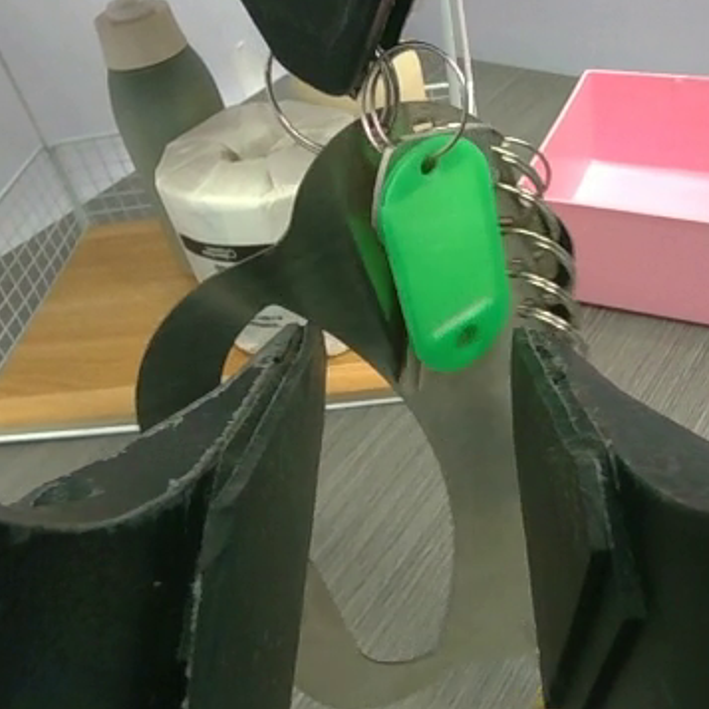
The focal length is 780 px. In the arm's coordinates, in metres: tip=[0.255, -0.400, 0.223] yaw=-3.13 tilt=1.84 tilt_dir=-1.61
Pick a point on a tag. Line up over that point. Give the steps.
Tag: pixel (433, 207)
Spot straight below the gripper: (425, 347)
Gap right in the picture: about 0.008 m
Gap up in the picture: about -0.002 m
Picture right, in the arm's axes = (cos(yaw), sin(yaw)) = (cos(-3.13), sin(-3.13)) = (-1.000, -0.012)
Picture up, in the arm's axes = (-sin(yaw), cos(yaw)) = (0.012, -1.000)
Move = gap right * picture right + gap up * picture up = 0.008 * (-1.000, -0.012) + (-0.002) * (0.012, -1.000) = (-0.008, 0.002) m
Goal = tip + move = (0.255, -0.400) + (-0.008, 0.002) = (0.247, -0.398) m
Length of the move = sqrt((-0.008)^2 + 0.002^2) = 0.008 m
Lined up before the move (within 0.02 m)? 0.008 < 0.02, so yes
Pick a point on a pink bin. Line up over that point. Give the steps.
Pink bin: pixel (708, 197)
Spot straight below the gripper: (425, 347)
Gap right in the picture: about 0.152 m
Gap up in the picture: about 0.317 m
Picture right, in the arm's axes = (cos(yaw), sin(yaw)) = (cos(-3.13), sin(-3.13)) = (-1.000, -0.012)
Picture up, in the arm's axes = (-sin(yaw), cos(yaw)) = (0.012, -1.000)
Move = gap right * picture right + gap up * picture up = 0.152 * (-1.000, -0.012) + 0.317 * (0.012, -1.000) = (-0.148, -0.319) m
Goal = tip + move = (0.255, -0.400) + (-0.148, -0.319) = (0.107, -0.719) m
Length of the move = sqrt((-0.148)^2 + (-0.319)^2) = 0.352 m
Lined up before the move (within 0.02 m)? 0.352 >= 0.02, so no
